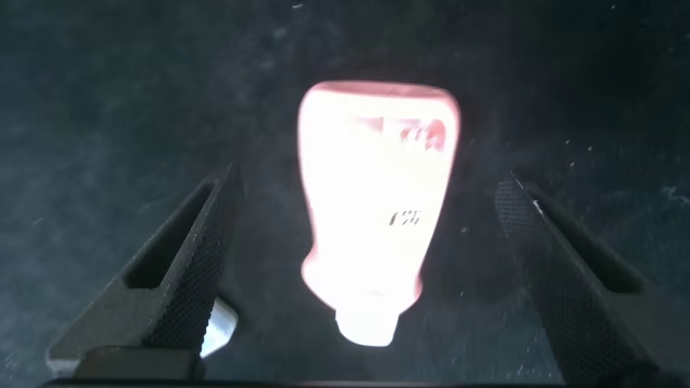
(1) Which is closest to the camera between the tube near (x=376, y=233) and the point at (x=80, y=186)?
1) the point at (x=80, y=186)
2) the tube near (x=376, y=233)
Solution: 2
